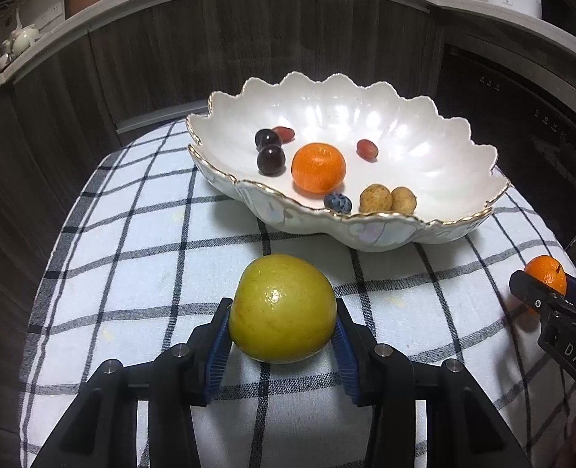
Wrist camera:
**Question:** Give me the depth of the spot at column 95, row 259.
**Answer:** Approx. 0.163 m.

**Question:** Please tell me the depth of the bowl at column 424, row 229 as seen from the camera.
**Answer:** Approx. 0.109 m.

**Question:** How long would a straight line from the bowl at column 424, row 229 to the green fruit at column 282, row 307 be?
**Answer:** Approx. 0.079 m.

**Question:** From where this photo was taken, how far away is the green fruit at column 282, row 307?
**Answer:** Approx. 0.083 m.

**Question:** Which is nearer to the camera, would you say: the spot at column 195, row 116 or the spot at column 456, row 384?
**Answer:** The spot at column 456, row 384.

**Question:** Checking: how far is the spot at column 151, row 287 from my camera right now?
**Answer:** Approx. 0.150 m.

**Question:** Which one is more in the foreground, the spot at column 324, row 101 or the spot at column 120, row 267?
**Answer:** The spot at column 120, row 267.

